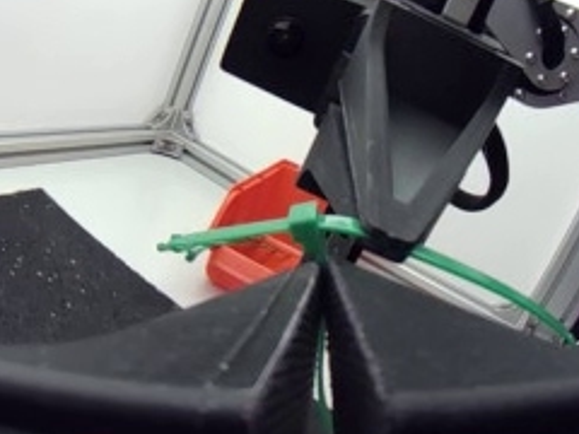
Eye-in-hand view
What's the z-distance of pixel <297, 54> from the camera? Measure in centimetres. 19.8
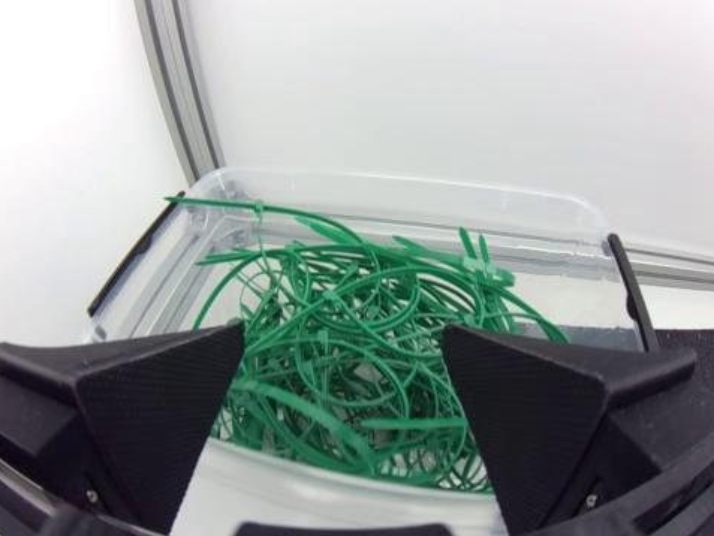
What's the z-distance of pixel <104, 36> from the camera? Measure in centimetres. 19.4
